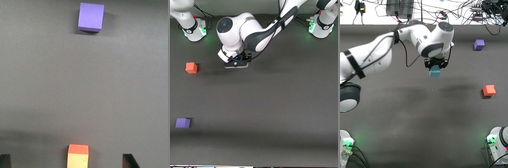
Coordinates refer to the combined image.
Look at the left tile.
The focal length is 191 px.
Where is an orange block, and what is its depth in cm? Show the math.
Location: (77, 159)
Opposite edges: (67, 158), (88, 159)
Size in the image = sqrt((88 - 67)^2 + (159 - 158)^2) = 21 px
True size: about 6.2 cm
Depth = focal length * true size / size in the image = 191 * 6.2 / 21 = 56.4 cm
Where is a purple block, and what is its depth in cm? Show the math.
Location: (91, 16)
Opposite edges: (78, 16), (103, 18)
Size in the image = sqrt((103 - 78)^2 + (18 - 16)^2) = 25 px
True size: about 6.3 cm
Depth = focal length * true size / size in the image = 191 * 6.3 / 25 = 48.1 cm
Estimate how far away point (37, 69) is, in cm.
57.5
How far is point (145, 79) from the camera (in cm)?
56.5
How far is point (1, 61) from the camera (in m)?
0.58
